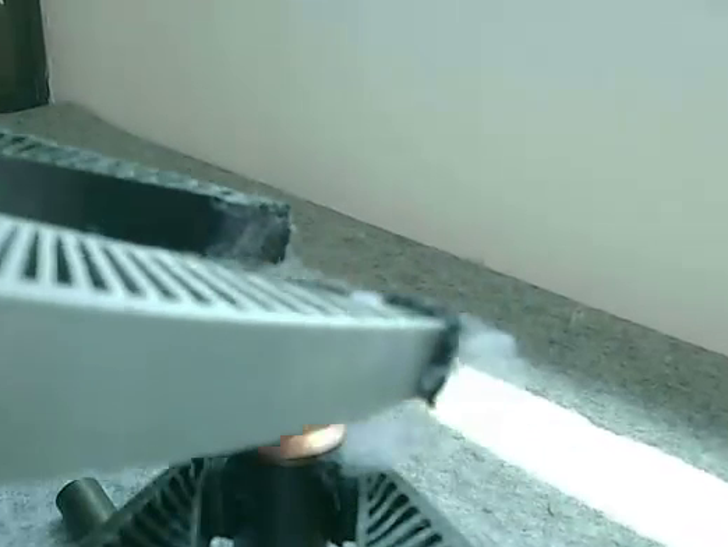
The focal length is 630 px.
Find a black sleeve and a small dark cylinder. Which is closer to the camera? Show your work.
Black sleeve: pixel (274, 537), depth ~ 11.4 cm
Small dark cylinder: pixel (81, 498), depth ~ 24.7 cm
Compare the depths: 11.4 < 24.7
Closer: black sleeve
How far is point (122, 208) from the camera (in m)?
0.115
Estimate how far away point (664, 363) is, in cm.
40.2
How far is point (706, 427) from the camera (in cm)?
35.2
